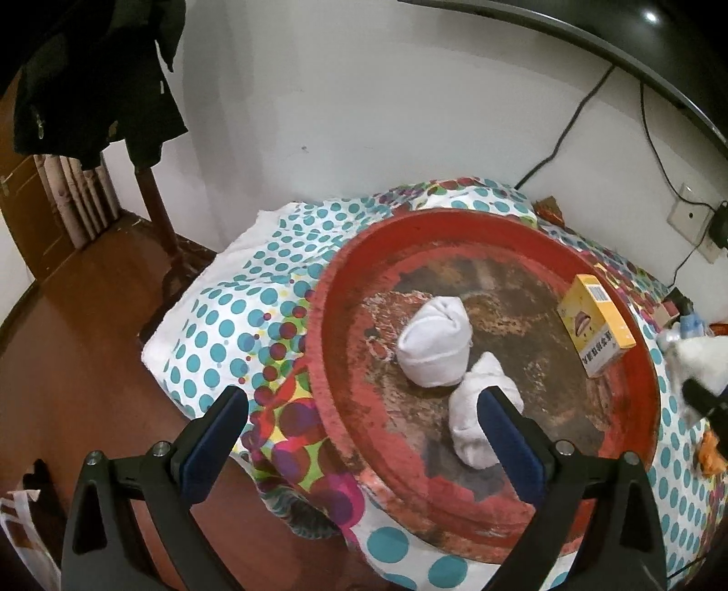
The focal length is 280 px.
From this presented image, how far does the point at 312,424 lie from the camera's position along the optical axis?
0.550 ft

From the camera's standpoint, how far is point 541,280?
0.28 meters

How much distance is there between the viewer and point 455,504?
0.437 feet

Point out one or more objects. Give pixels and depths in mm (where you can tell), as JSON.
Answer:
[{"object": "dark coat", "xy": [91, 77]}, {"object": "yellow box", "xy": [592, 328], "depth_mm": 190}, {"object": "wooden floor", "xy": [82, 346]}, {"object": "round red tray", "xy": [332, 291], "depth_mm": 203}]

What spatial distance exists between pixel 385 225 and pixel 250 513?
768mm

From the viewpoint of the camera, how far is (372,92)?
391 millimetres

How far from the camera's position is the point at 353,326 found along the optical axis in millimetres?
221

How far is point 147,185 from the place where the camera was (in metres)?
0.57

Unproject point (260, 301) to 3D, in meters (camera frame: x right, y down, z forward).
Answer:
(-0.138, -0.009, 0.359)

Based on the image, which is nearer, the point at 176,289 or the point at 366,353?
the point at 366,353

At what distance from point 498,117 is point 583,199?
7.67 inches

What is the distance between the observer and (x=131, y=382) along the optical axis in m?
0.75

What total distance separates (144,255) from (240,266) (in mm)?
1238

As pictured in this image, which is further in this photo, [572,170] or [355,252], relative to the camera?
[572,170]

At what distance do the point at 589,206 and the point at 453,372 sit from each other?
427 mm

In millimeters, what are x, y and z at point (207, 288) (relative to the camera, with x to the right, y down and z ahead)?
(-254, -31, 408)

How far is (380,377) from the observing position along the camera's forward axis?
0.19 metres

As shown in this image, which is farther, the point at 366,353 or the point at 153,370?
the point at 153,370
